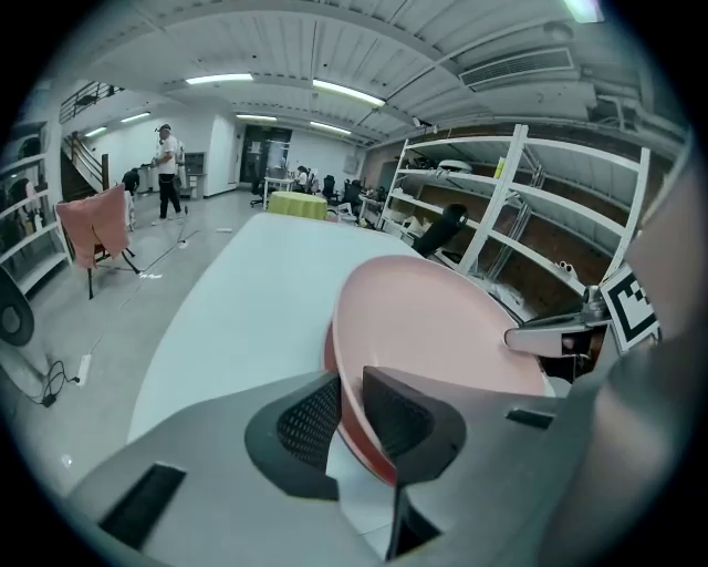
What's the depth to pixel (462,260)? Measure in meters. roughly 1.378 m
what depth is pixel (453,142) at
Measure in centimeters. roughly 142.8 cm
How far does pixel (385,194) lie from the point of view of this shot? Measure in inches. roughly 145.8 in
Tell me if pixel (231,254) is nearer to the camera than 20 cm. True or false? false
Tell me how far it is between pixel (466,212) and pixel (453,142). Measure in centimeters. roughly 108.9 cm
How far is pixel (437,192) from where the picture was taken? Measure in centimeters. roughly 245.7 cm
